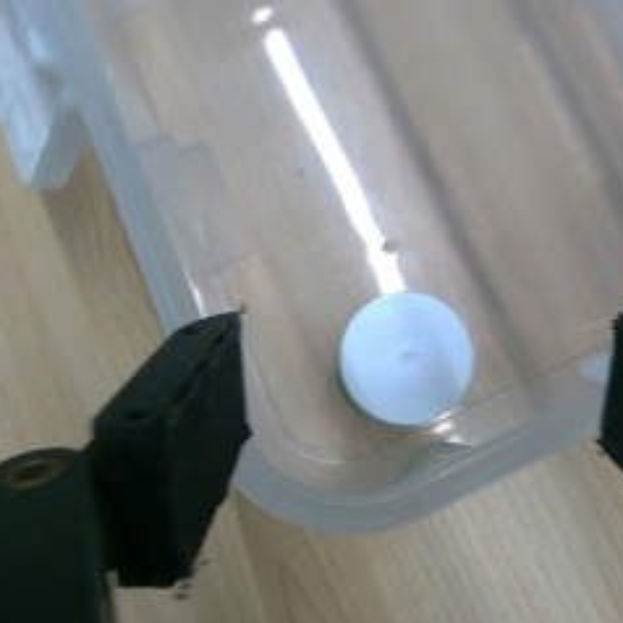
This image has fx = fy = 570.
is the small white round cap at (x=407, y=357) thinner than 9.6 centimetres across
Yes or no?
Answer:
yes
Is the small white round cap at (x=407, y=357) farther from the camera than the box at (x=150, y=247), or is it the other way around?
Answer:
the small white round cap
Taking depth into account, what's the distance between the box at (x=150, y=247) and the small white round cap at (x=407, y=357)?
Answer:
4.0 inches
